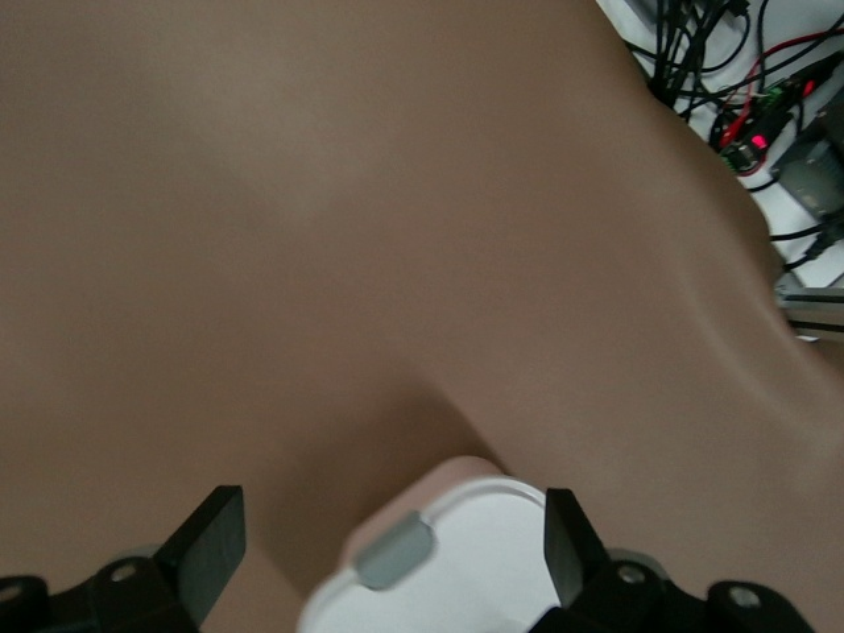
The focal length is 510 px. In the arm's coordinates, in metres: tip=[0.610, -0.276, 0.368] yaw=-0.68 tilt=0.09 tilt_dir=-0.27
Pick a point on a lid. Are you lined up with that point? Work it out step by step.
Lid: pixel (455, 567)
Spot straight below the gripper: (386, 365)
Error right in the image ≈ 0.049 m
Error up in the image ≈ -0.140 m
Image right, in the arm's axes = (cos(yaw), sin(yaw)) = (cos(-0.68), sin(-0.68)) = (0.778, -0.629)
Image up, in the arm's axes = (-sin(yaw), cos(yaw)) = (0.629, 0.778)
Move = error right × image right + error up × image up = 0.049 × (0.778, -0.629) + (-0.140) × (0.629, 0.778) = (-0.050, -0.140) m
Goal = tip + move = (0.610, -0.276) + (-0.050, -0.140) = (0.560, -0.416) m
Distance to move = √((-0.050)² + (-0.140)²) = 0.149 m
Lined up (within 0.02 m)? 0.149 ≥ 0.02, so no
